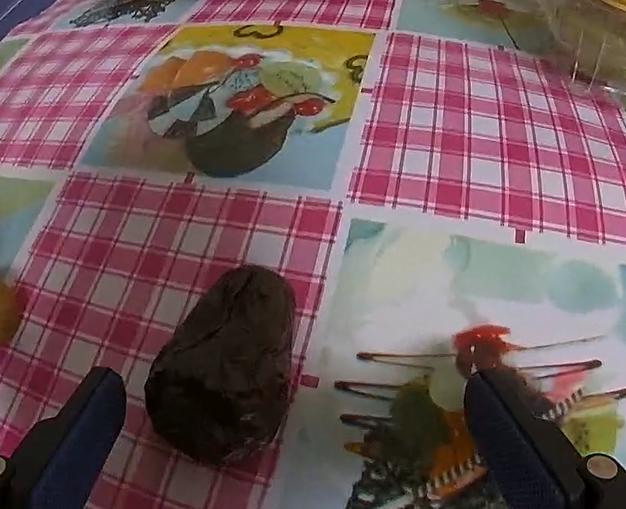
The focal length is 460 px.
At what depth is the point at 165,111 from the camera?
7.59 inches

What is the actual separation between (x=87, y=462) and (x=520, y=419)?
0.09 meters

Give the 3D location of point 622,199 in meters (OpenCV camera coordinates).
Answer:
(0.119, -0.020, 0.146)

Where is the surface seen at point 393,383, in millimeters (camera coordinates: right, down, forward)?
(23, 37, 127)

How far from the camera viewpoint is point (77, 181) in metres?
0.18

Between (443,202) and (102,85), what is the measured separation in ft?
0.59

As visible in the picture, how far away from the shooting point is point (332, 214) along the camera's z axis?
0.15 metres

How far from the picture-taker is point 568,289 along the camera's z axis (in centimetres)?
13.3

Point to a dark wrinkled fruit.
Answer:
(225, 362)

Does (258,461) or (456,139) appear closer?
(258,461)

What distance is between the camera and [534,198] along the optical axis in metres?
0.15

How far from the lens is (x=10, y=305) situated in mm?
137

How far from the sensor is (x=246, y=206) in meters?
0.16

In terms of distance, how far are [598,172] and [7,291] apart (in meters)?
0.23

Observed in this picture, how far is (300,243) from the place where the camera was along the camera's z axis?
151mm

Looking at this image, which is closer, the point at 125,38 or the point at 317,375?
the point at 317,375

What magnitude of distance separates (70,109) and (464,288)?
0.20 metres
